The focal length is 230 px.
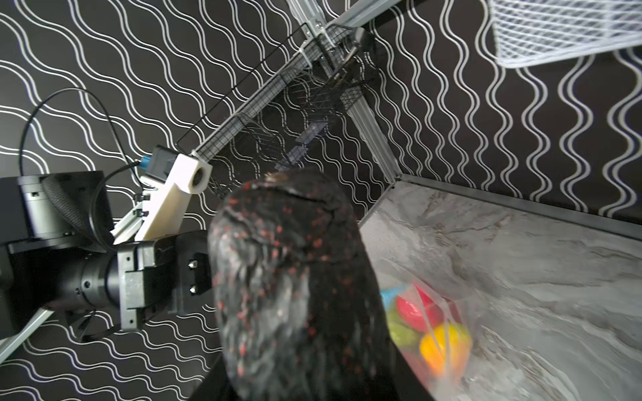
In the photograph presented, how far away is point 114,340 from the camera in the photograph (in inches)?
18.28

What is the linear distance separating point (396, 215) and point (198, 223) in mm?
462

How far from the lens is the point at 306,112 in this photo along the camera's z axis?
0.55 m

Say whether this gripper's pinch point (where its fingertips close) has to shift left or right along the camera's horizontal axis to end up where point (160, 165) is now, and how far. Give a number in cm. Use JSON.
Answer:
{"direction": "left", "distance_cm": 13.9}

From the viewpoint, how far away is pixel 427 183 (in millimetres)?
587

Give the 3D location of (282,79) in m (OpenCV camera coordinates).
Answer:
(-0.055, -0.224, 0.464)

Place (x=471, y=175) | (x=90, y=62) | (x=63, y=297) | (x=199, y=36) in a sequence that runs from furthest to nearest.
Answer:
(x=471, y=175) > (x=199, y=36) > (x=90, y=62) > (x=63, y=297)

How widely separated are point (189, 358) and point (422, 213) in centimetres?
64.4

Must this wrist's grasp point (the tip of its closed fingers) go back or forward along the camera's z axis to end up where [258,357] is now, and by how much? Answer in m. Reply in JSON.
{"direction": "back", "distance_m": 0.047}

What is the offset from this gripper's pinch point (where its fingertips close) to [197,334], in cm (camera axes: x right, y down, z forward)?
(-26.9, 26.7, 44.8)

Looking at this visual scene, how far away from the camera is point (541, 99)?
307 mm

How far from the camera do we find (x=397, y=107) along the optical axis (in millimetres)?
517

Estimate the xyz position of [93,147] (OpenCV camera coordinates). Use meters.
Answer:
(-0.370, -0.076, 0.384)

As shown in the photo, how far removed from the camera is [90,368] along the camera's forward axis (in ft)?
1.50

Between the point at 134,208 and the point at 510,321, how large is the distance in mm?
629

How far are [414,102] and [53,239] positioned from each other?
0.56 metres

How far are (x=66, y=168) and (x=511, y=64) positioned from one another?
1.983 ft

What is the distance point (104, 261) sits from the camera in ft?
0.68

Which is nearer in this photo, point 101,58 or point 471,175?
point 101,58

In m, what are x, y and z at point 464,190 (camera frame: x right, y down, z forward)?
(0.348, -0.009, 0.501)

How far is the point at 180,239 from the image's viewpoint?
206mm

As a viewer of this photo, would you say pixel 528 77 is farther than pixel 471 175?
No

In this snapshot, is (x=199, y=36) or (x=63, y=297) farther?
(x=199, y=36)

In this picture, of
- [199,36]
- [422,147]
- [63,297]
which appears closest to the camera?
[63,297]

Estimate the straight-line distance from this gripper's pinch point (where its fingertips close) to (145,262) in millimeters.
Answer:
154

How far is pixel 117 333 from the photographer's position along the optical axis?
0.46 m

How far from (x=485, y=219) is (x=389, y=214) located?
20.0 cm
